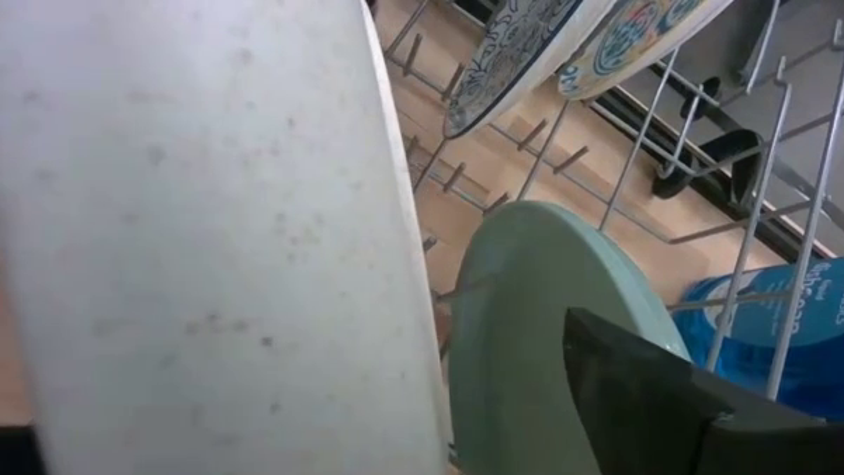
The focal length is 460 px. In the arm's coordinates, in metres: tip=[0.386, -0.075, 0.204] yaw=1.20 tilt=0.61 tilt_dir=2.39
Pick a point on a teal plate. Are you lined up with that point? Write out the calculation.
Teal plate: pixel (544, 266)
Going straight down, the gripper lands at: (381, 337)
Gap right in the image ~ 0.041 m
Gap up in the image ~ 0.026 m
Image right, in the arm's axes = (cos(yaw), sin(yaw)) = (cos(1.20), sin(1.20)) = (0.362, 0.932)
Image up, in the arm's axes = (-sin(yaw), cos(yaw)) = (-0.932, 0.362)
Move = gap right * image right + gap up * image up = 0.041 * (0.362, 0.932) + 0.026 * (-0.932, 0.362) = (-0.009, 0.048) m
Goal = tip + move = (0.386, -0.075) + (-0.009, 0.048) = (0.377, -0.027) m
Length of the move = sqrt((-0.009)**2 + 0.048**2) = 0.049 m
Lined up (within 0.02 m)? 0.049 >= 0.02, so no
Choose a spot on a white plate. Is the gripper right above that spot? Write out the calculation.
White plate: pixel (650, 25)
Going straight down, the gripper lands at: (381, 337)
Gap right in the image ~ 0.119 m
Gap up in the image ~ 0.162 m
Image right, in the arm's axes = (cos(yaw), sin(yaw)) = (cos(1.20), sin(1.20)) = (0.362, 0.932)
Image up, in the arm's axes = (-sin(yaw), cos(yaw)) = (-0.932, 0.362)
Move = gap right * image right + gap up * image up = 0.119 * (0.362, 0.932) + 0.162 * (-0.932, 0.362) = (-0.108, 0.170) m
Goal = tip + move = (0.386, -0.075) + (-0.108, 0.170) = (0.278, 0.095) m
Length of the move = sqrt((-0.108)**2 + 0.170**2) = 0.201 m
Lined up (within 0.02 m)? 0.201 >= 0.02, so no
